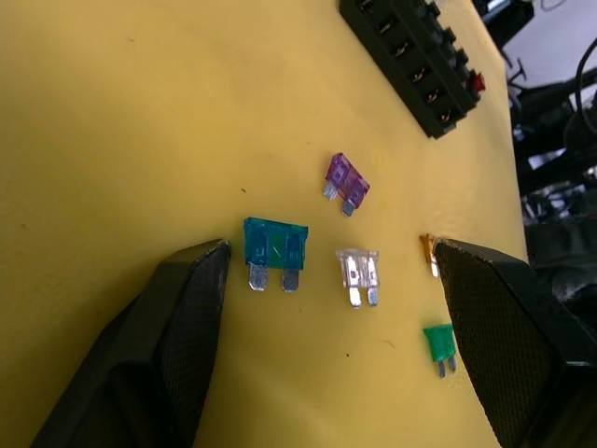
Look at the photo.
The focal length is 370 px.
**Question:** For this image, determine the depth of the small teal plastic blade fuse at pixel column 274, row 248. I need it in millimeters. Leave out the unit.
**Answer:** 100

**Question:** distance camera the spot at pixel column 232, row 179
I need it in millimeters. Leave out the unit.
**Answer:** 105

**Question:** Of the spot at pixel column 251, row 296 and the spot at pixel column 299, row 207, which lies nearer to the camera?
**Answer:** spot at pixel column 251, row 296

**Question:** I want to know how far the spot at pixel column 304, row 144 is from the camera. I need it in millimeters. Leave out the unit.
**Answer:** 133

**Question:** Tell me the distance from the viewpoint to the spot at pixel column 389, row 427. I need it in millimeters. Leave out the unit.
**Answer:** 116

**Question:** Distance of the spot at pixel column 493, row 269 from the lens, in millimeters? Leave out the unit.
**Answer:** 74

